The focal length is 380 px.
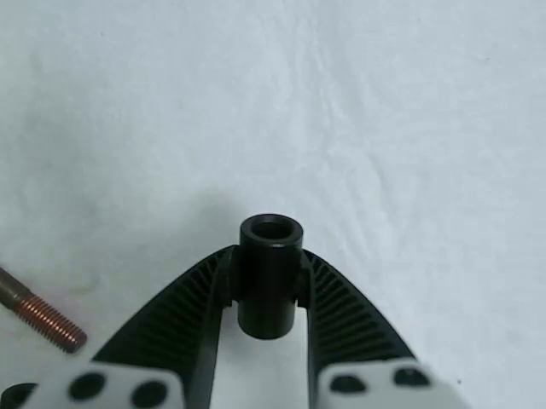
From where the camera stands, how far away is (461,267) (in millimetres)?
146

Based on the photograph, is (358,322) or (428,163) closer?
(358,322)

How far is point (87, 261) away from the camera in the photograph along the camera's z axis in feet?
0.510

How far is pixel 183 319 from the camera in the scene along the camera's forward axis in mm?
97

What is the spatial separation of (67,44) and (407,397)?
0.176m

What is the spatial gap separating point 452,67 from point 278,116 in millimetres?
70

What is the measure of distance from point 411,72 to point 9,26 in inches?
6.65

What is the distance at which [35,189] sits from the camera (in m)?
0.158

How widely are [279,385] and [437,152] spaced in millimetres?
108

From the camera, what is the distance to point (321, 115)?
15.2cm

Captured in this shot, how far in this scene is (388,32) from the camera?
0.497ft

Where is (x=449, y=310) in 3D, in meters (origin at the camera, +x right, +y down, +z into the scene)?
(0.063, 0.040, 0.146)

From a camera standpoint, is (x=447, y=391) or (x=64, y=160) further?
(x=64, y=160)

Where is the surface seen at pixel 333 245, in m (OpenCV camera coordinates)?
(0.021, 0.016, 0.149)

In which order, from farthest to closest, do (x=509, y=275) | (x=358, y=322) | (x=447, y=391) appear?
(x=509, y=275) > (x=358, y=322) > (x=447, y=391)

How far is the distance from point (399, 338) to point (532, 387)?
0.092 meters

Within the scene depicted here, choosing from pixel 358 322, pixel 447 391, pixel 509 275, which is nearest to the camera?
pixel 447 391

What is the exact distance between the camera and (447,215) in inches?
5.79

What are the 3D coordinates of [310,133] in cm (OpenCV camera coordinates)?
(1.2, -2.8, 15.2)

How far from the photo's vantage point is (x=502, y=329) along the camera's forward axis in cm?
14.4

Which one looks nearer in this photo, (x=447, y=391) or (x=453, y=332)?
(x=447, y=391)

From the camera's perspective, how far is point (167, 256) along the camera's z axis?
0.154 m
